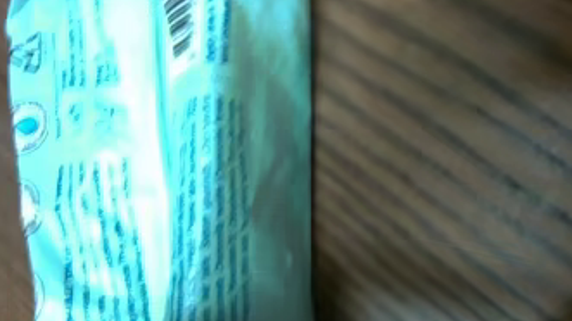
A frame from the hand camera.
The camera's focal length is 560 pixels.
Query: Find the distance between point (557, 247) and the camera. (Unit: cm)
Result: approximately 10 cm
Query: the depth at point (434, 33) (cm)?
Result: approximately 10 cm
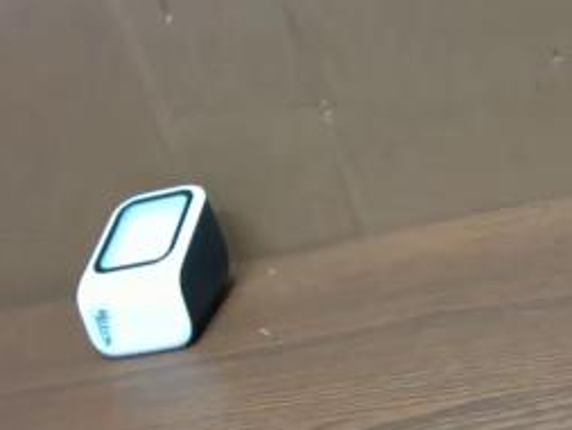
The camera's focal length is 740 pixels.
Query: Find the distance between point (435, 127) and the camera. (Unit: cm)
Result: approximately 60 cm
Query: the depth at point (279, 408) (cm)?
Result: approximately 45 cm
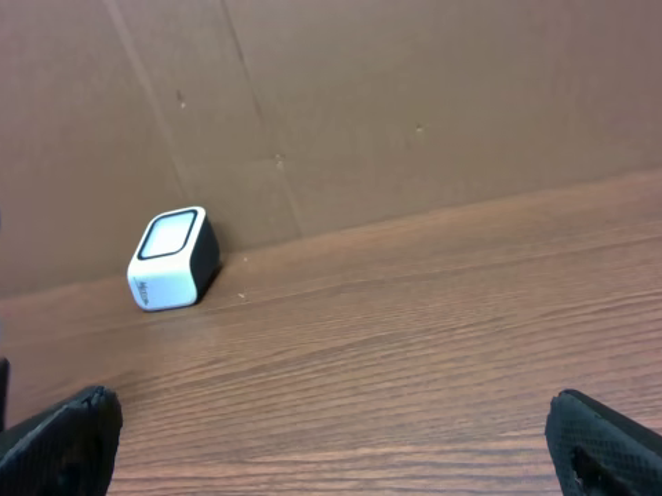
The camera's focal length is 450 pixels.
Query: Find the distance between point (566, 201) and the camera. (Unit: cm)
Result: approximately 53 cm
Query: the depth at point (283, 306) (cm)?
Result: approximately 50 cm
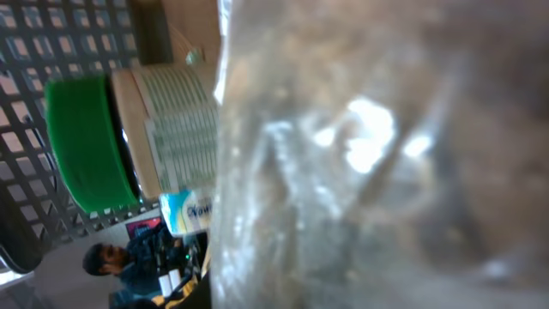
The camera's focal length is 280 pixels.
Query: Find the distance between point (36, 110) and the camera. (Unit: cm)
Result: approximately 34 cm
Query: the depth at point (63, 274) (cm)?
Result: approximately 258 cm
